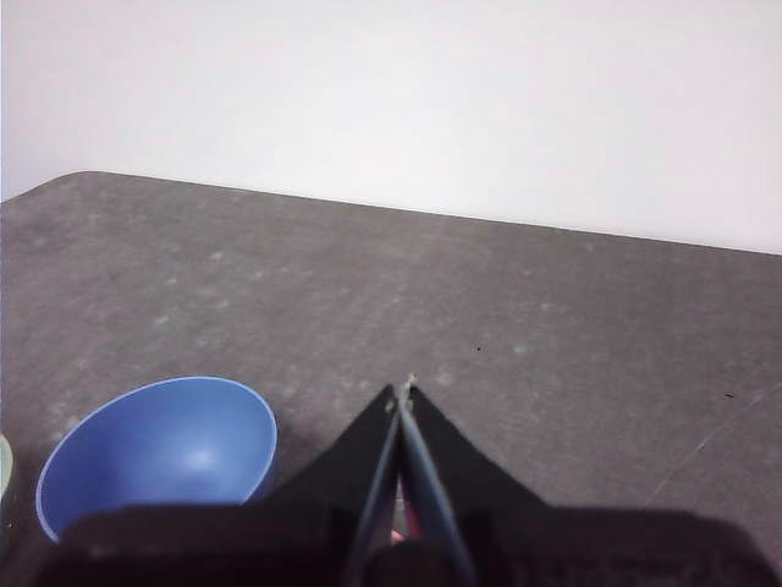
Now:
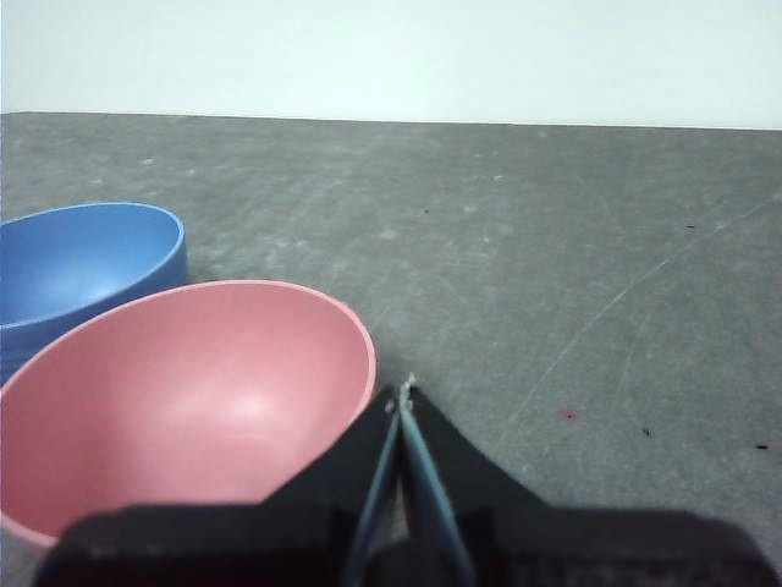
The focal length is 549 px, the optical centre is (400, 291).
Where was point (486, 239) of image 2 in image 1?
[536, 394]
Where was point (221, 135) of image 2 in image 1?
[283, 222]
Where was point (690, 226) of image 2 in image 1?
[729, 396]
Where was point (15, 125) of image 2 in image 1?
[88, 191]
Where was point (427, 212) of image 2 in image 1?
[479, 350]
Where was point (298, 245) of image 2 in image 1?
[362, 386]
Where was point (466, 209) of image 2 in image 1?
[516, 350]
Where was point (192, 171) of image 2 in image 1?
[259, 274]
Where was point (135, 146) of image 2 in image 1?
[203, 232]
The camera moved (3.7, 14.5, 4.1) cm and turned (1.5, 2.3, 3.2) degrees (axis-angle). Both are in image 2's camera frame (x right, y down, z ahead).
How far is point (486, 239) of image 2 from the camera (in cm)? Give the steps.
Match in image 1: (536, 394)
Lens distortion: small
Corrected for the turn = (536, 394) rotated by (-1.5, -2.3, -3.2) degrees = (519, 401)
Shift in y = 401 - 239 = 162 px
Pixels from centre = 401 - 291 = 110 px
Depth = (focal length · move down - pixels from centre · move ahead) / shift = (549 · 14.5 - 110 · 4.1) / 162 = (7960.5 - 451) / 162 = 7509.5 / 162 = 46.4 cm
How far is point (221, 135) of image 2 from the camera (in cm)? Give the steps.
Match in image 1: (283, 222)
Lens distortion: small
Corrected for the turn = (283, 222) rotated by (-1.5, -2.3, -3.2) degrees = (257, 243)
Shift in y = 243 - 135 = 108 px
Pixels from centre = 243 - 291 = -48 px
Depth = (focal length · move down - pixels from centre · move ahead) / shift = (549 · 14.5 - (-48) · 4.1) / 108 = (7960.5 - (-196.8)) / 108 = 8157.3 / 108 = 75.5 cm
